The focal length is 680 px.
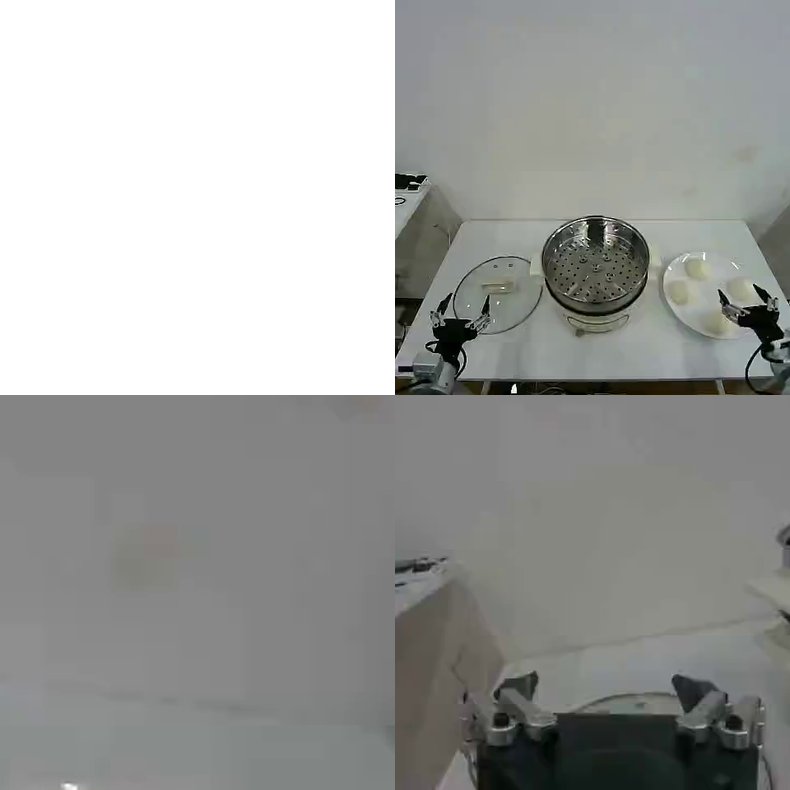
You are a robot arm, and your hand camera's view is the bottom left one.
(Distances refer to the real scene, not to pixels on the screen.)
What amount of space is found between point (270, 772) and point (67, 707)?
21.2 cm

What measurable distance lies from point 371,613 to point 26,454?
0.359 m

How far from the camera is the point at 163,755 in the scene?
0.597 metres

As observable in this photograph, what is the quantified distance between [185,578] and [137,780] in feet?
0.652

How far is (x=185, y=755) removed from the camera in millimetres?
600

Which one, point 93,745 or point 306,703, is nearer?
point 93,745

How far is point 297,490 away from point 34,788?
35.1cm

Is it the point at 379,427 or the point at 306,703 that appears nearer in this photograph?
the point at 379,427

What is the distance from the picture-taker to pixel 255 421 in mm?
622

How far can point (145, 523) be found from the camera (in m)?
0.636

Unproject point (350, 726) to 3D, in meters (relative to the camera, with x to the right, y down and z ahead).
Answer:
(0.151, 0.135, 0.699)

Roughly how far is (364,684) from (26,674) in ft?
1.117

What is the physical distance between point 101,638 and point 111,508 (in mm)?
126

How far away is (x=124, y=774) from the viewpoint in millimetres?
562

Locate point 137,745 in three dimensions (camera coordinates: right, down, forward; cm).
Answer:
(-5.6, 13.8, 60.9)

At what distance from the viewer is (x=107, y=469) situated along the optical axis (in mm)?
619

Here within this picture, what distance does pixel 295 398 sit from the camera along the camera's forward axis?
2.033 ft

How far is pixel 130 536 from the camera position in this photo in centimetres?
63.7

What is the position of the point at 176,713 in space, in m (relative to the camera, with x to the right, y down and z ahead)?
(-0.022, 0.121, 0.673)

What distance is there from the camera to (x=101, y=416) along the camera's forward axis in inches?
23.84
